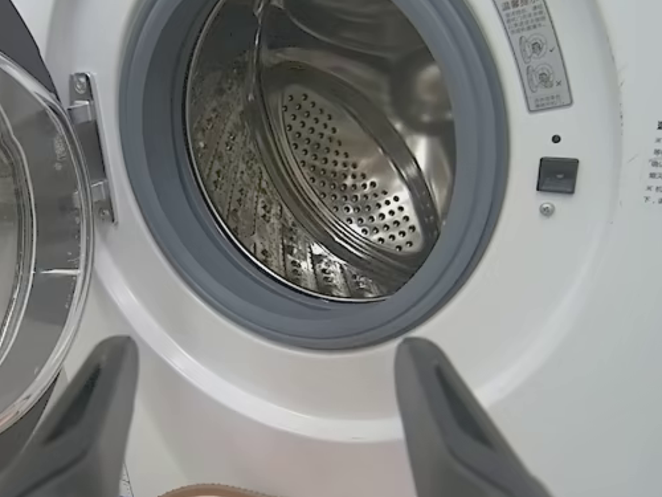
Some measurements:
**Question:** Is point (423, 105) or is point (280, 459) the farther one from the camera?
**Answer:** point (423, 105)

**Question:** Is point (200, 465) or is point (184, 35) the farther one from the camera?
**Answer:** point (200, 465)

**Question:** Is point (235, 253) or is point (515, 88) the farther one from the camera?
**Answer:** point (235, 253)

